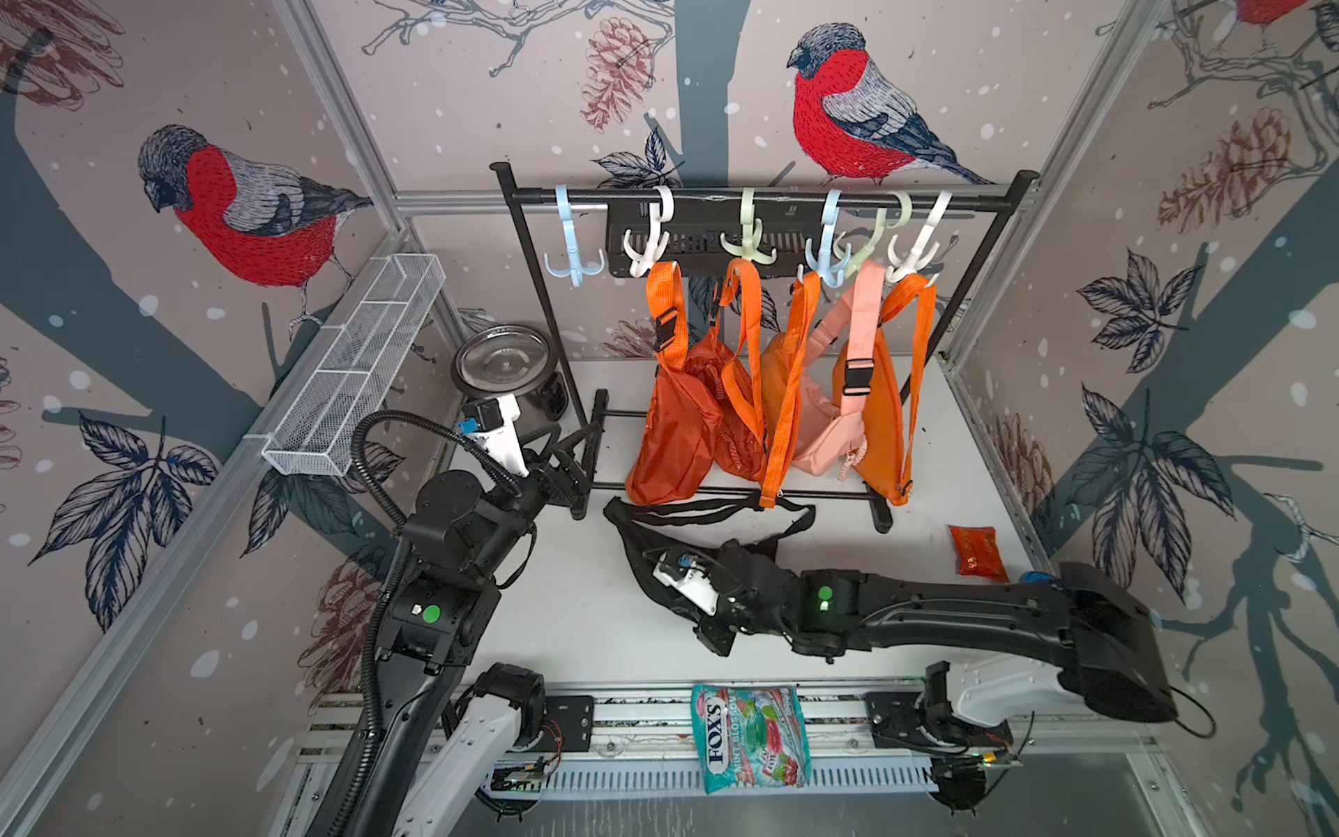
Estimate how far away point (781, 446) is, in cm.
82.2
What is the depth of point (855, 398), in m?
0.815
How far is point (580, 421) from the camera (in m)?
0.989
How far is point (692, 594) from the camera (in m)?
0.635
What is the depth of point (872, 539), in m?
0.947
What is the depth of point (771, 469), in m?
0.836
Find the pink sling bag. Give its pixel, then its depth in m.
(833, 441), 0.857 m
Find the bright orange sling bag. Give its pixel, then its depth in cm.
(890, 416), 89.5 cm
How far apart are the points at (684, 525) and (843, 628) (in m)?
0.446
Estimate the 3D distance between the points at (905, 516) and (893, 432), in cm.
19.4
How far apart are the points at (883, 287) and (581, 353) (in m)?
0.783
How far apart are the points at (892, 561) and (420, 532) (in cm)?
77.7
